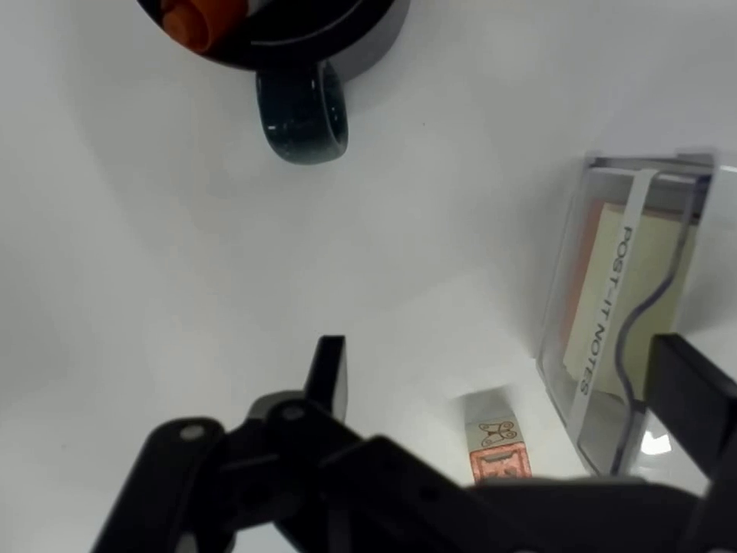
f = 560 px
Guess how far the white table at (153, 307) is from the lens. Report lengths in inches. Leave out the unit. 12.7
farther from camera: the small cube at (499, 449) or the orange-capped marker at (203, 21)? small cube
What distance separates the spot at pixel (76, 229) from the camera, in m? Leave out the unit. 0.313
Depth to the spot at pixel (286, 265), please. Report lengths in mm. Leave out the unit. 309
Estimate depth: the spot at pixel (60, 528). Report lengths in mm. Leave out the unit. 362
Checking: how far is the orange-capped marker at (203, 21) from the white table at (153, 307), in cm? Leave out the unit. 18.6
